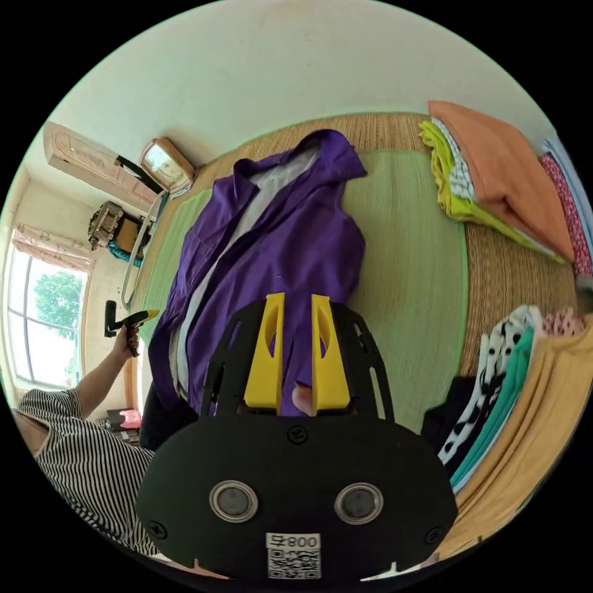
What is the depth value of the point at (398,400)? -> 18.9 cm.
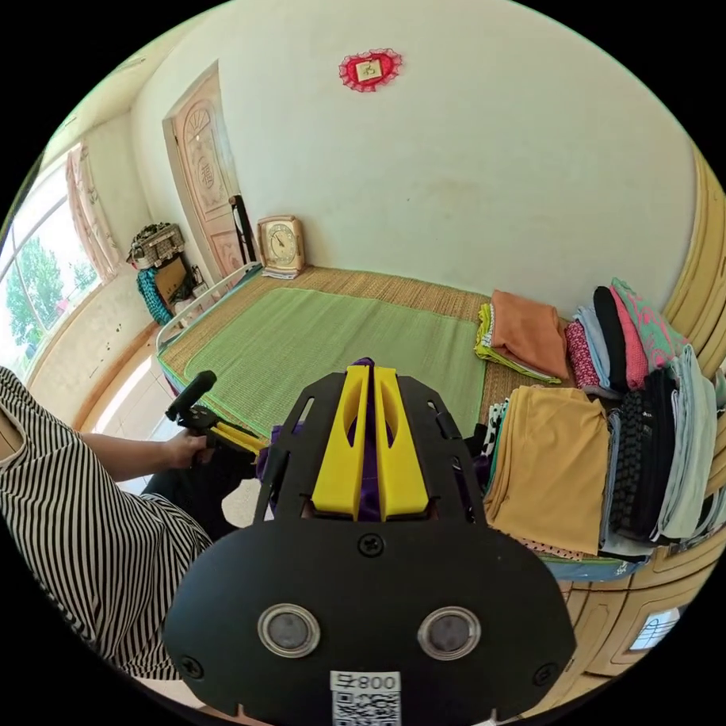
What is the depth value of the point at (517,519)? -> 24.4 cm.
